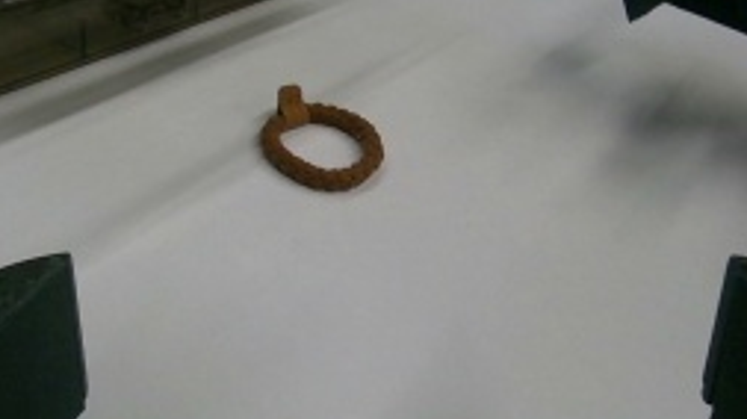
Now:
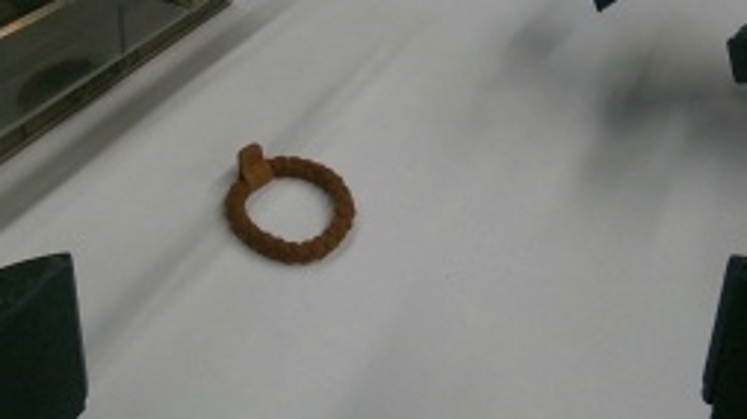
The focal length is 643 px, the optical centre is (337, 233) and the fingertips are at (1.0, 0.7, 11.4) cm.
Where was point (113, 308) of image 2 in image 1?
[139, 198]
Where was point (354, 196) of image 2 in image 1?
[384, 144]
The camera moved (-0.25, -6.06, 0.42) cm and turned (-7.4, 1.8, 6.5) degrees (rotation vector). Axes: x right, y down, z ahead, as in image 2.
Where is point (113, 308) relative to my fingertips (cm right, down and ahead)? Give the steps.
Match in image 1: (139, 198)
Lens distortion: small
Corrected for the turn = (139, 198) rotated by (7.4, -1.8, -6.5) degrees = (106, 138)
Disparity in y = 138 - 308 = -170 px
Pixels from centre = 138 - 233 = -95 px
Depth = (focal length * move down - pixels from centre * move ahead) / disparity = (643 * (-6.06) - (-95) * 0.42) / (-170) = (-3896.58 - (-39.9)) / (-170) = -3856.68 / (-170) = 22.7 cm
Right of the camera = (x - centre x) * depth / focal length = (113 - 337) * 22.7 / 643 = -7.9 cm
Down from the camera = (y - centre y) * depth / focal length = (308 - 233) * 22.7 / 643 = 2.6 cm
Offset = (right, down, depth) - fingertips = (-7.9, 2.6, 22.7) - (1.0, 0.7, 11.4) = (-8.9, 1.9, 11.3) cm
Between the fingers? no
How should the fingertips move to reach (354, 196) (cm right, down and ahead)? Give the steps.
Match in image 1: (384, 144)
Lens distortion: small
Corrected for the turn = (384, 144) rotated by (7.4, -1.8, -6.5) degrees = (349, 54)
Disparity in y = 54 - 196 = -142 px
Pixels from centre = 54 - 233 = -179 px
Depth = (focal length * move down - pixels from centre * move ahead) / disparity = (643 * (-6.06) - (-179) * 0.42) / (-142) = (-3896.58 - (-75.18)) / (-142) = -3821.4 / (-142) = 26.9 cm
Right of the camera = (x - centre x) * depth / focal length = (354 - 337) * 26.9 / 643 = 0.7 cm
Down from the camera = (y - centre y) * depth / focal length = (196 - 233) * 26.9 / 643 = -1.5 cm
Offset = (right, down, depth) - fingertips = (0.7, -1.5, 26.9) - (1.0, 0.7, 11.4) = (-0.3, -2.2, 15.5) cm
Between the fingers? no
